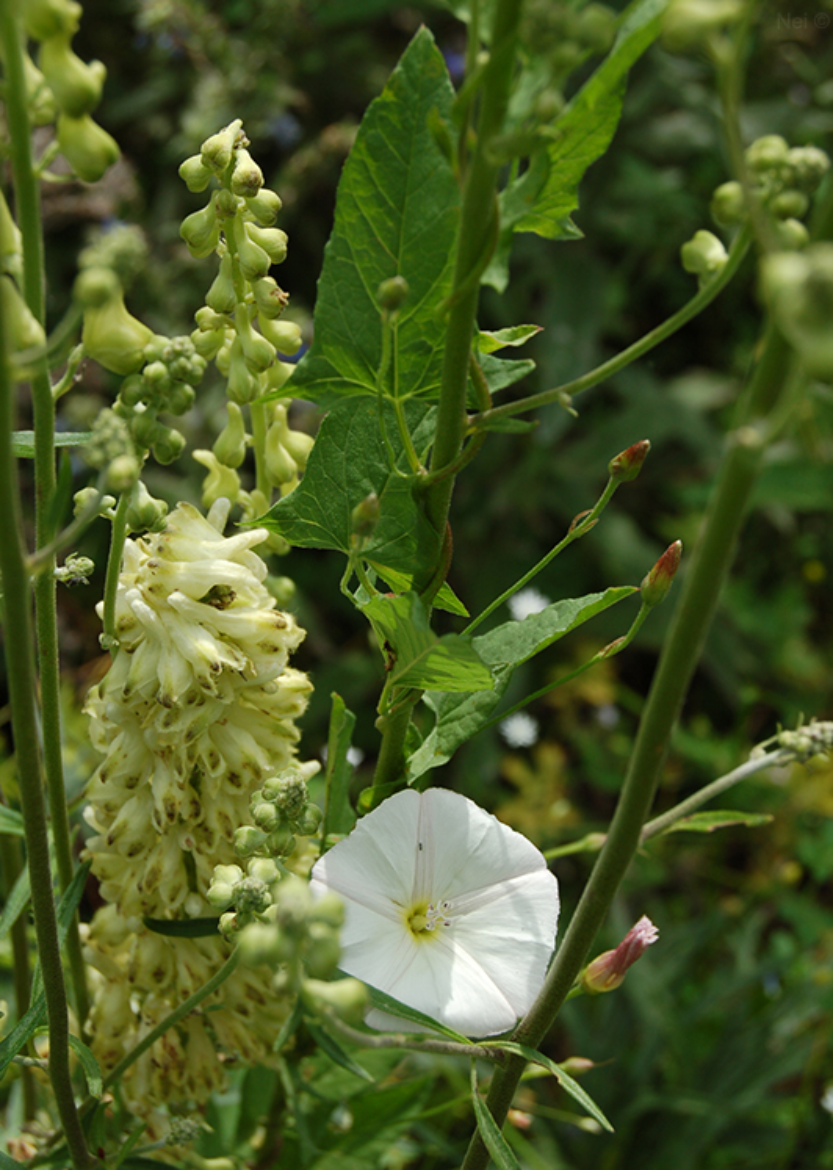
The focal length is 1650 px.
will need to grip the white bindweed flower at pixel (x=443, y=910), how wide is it 3 centimetres
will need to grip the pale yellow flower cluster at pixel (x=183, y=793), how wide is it 3 centimetres
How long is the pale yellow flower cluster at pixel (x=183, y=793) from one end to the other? 8 centimetres
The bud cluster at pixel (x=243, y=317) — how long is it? 5 centimetres
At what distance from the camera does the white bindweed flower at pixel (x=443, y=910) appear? 22 centimetres
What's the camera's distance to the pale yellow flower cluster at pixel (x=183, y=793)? 22 centimetres
